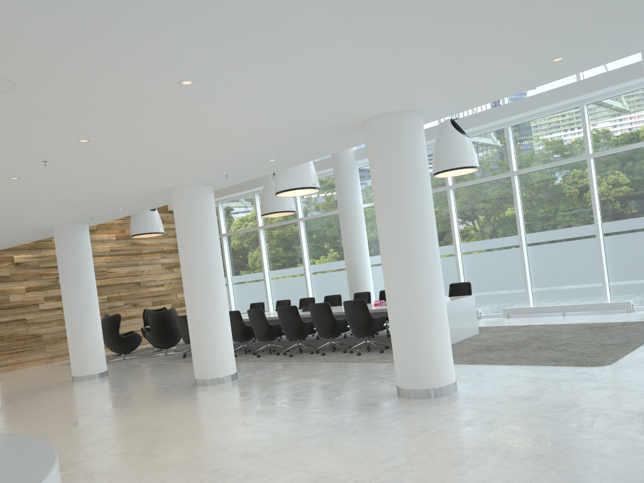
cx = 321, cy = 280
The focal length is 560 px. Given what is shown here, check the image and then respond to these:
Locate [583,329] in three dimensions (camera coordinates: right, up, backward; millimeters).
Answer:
(4365, -820, -9316)

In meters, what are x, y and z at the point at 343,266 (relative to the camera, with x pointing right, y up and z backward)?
(0.61, 0.37, -15.66)

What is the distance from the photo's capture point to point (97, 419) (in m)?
7.13

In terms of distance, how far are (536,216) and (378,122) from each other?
737cm

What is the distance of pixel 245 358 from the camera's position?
36.6 ft

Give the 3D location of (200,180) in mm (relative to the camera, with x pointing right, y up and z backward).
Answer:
(-1819, 1492, -8379)

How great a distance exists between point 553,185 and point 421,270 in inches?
287

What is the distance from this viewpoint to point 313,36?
3839 millimetres

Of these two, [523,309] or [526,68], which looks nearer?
[526,68]

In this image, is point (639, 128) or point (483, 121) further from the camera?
point (483, 121)

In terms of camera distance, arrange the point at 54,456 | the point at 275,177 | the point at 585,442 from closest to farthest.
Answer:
the point at 54,456 → the point at 585,442 → the point at 275,177

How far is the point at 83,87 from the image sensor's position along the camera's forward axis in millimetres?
4231

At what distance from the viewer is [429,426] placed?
16.4 ft

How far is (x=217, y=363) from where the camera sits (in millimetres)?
8568

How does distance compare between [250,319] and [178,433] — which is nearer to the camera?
[178,433]

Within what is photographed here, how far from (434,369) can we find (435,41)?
10.9 feet

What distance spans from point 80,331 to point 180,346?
449 cm

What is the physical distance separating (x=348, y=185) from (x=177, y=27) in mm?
10996

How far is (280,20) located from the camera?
3.55 metres

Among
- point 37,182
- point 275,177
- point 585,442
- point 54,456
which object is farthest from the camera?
point 275,177

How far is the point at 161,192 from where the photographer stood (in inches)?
350

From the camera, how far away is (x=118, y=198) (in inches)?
353

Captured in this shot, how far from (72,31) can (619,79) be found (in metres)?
10.2
